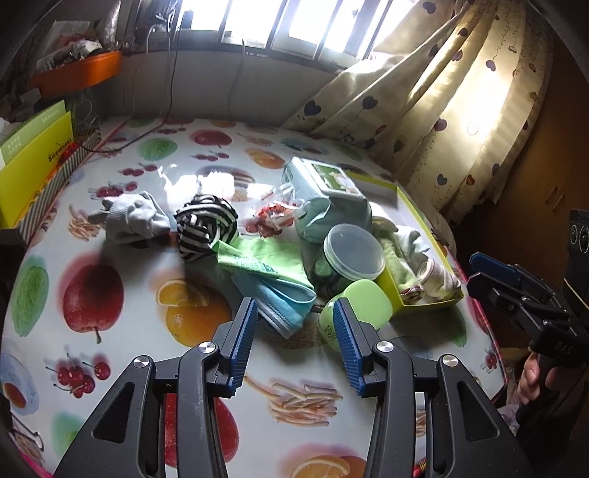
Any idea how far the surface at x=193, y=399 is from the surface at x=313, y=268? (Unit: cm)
about 22 cm
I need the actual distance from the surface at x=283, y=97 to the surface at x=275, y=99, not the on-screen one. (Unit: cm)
about 2 cm
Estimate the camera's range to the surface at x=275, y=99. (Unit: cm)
about 55 cm
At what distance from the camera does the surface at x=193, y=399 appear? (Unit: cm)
about 5 cm
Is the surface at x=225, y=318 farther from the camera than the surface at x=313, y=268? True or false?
false
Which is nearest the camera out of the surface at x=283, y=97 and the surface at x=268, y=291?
the surface at x=268, y=291
